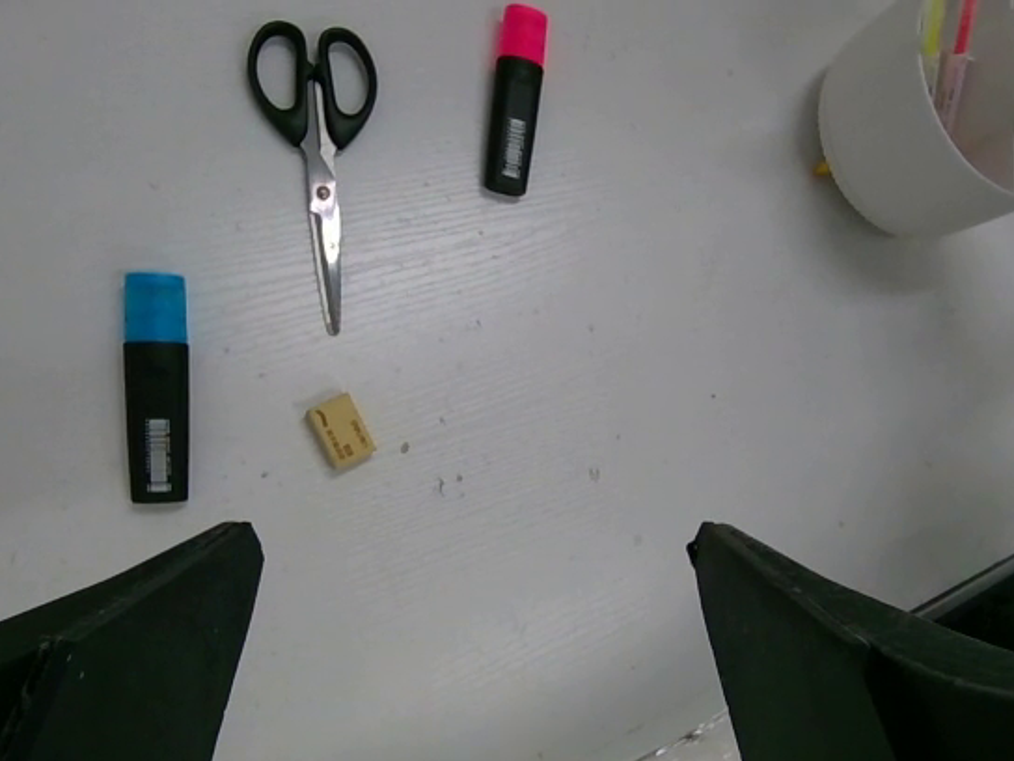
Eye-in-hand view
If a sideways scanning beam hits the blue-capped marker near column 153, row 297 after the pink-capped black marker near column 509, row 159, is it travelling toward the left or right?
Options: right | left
left
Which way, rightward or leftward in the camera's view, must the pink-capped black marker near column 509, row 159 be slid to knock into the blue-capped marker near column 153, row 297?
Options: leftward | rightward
leftward
